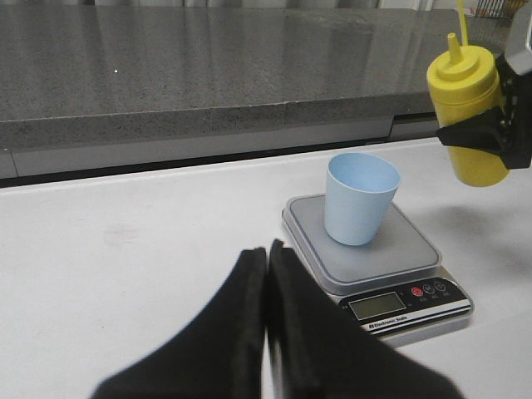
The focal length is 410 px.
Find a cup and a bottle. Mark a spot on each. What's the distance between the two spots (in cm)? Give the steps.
Cup: pixel (362, 180), depth ≈ 45.3 cm
Bottle: pixel (462, 76), depth ≈ 38.3 cm
Offset in the image plane ≈ 12.3 cm
Depth offset = 45.3 - 38.3 = 7.0 cm
Straight-line distance = √(offset in the image plane² + depth offset²) = √(12.3² + 7.0²) = 14.2 cm
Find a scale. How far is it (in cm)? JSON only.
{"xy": [391, 282], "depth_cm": 42.5}
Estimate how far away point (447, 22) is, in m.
1.18
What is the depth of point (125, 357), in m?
0.36
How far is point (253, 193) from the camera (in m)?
0.58
